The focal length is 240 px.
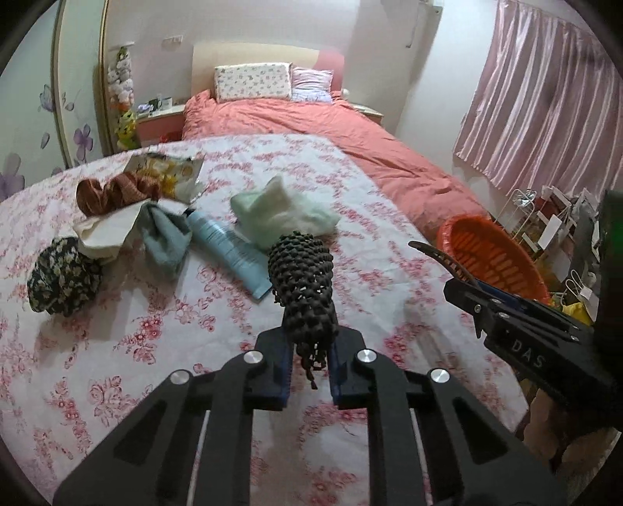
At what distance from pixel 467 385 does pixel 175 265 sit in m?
0.263

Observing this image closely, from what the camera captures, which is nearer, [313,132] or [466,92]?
[313,132]

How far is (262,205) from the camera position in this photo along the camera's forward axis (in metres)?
0.196

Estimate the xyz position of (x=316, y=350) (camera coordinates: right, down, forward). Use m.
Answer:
(0.002, 0.037, 0.087)

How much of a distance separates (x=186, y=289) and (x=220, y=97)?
1.972 m

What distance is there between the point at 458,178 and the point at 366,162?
194.4 centimetres

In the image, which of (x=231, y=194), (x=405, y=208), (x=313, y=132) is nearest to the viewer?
(x=231, y=194)

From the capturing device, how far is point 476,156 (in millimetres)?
1945

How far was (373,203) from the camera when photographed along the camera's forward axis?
1.031ft

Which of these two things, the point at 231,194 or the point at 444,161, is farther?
the point at 444,161

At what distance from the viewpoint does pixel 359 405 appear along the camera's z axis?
0.210 feet

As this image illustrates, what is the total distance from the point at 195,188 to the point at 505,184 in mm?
2558

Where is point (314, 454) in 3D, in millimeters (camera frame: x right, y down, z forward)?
(2, 124, 110)

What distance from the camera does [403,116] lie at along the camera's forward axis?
8.840 ft

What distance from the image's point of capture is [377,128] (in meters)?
1.598

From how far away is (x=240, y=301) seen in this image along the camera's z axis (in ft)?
0.586

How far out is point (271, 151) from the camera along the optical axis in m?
0.377

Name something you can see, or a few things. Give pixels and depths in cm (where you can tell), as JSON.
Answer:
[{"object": "dark floral scrunchie", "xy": [58, 276]}, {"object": "black beaded mesh pouch", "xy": [301, 280]}, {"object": "grey-blue cloth", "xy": [163, 237], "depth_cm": 16.6}, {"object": "pale green cloth", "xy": [280, 210], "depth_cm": 19.7}, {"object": "red bed", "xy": [319, 129], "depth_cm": 134.8}, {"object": "floral table", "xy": [116, 350], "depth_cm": 12.3}]
